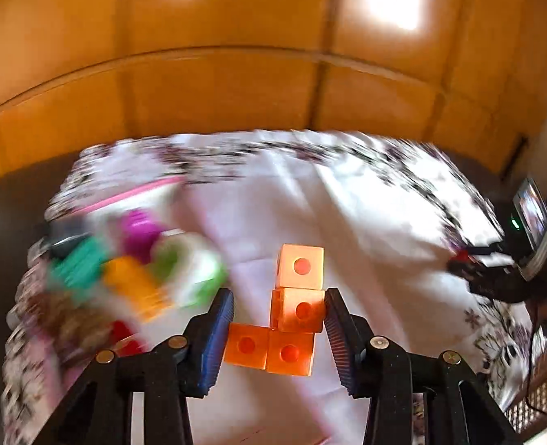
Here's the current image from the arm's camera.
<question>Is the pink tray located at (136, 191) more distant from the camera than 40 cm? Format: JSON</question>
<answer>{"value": false}</answer>
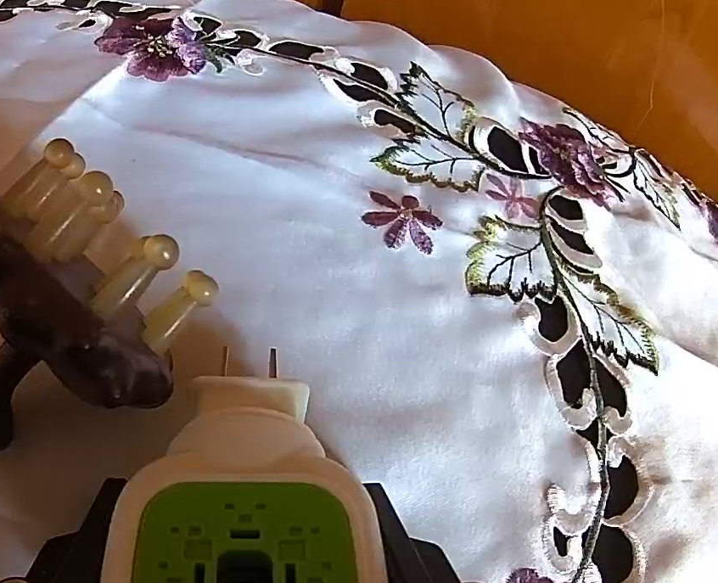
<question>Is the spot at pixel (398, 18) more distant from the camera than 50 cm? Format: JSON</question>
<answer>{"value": false}</answer>
